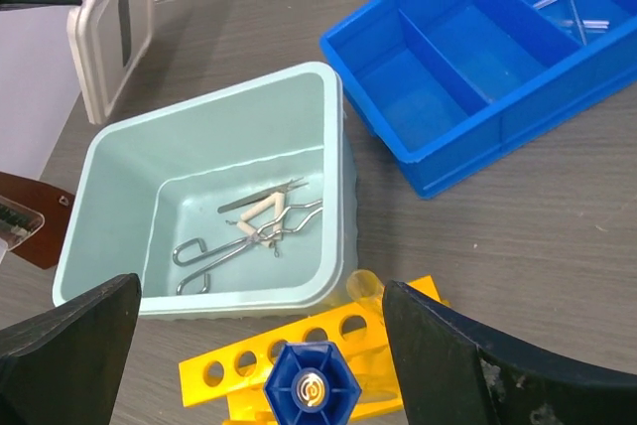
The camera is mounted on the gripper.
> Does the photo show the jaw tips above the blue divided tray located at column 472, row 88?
no
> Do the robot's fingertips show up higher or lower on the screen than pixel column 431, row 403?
higher
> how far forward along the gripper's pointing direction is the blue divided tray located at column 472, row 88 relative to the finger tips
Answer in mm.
270
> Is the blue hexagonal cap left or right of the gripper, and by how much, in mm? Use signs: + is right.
+28
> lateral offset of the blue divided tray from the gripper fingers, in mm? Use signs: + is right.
+189
